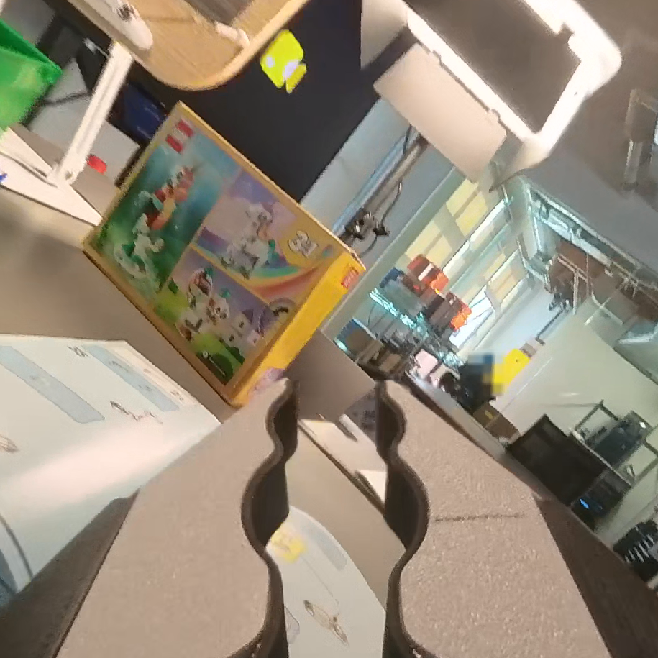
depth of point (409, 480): 3.8 inches.
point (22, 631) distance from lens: 2.7 inches.
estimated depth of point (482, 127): 31.5 inches.
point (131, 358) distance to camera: 12.8 inches.
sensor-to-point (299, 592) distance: 9.2 inches.
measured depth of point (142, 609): 2.8 inches.
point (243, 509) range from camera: 3.5 inches.
